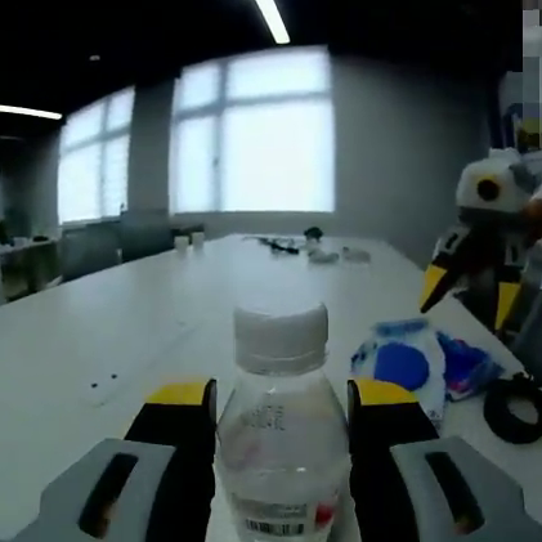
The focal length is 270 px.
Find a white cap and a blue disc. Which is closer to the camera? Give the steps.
White cap: pixel (280, 343), depth ≈ 8.2 cm
Blue disc: pixel (403, 366), depth ≈ 30.6 cm
Depths: 8.2 < 30.6
Closer: white cap
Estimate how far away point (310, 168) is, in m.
2.401
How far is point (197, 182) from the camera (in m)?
2.723
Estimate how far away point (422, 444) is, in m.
0.054
